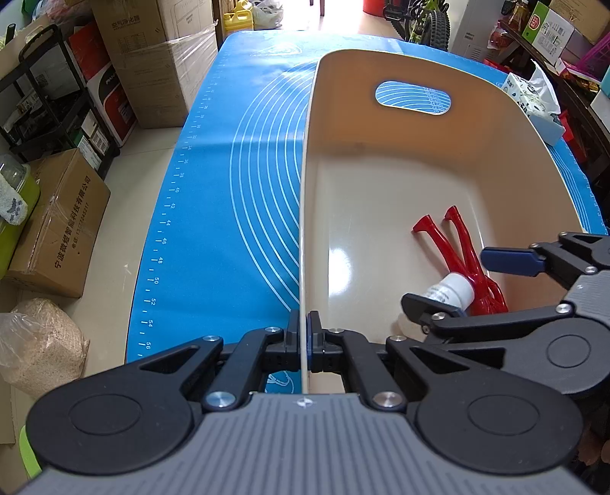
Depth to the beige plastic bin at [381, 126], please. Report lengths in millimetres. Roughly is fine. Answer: 268 mm
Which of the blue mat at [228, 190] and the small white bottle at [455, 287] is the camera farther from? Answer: the blue mat
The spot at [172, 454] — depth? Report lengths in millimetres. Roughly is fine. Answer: 37 mm
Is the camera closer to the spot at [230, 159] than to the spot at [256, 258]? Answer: no
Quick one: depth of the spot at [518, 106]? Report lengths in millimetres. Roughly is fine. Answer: 187 mm
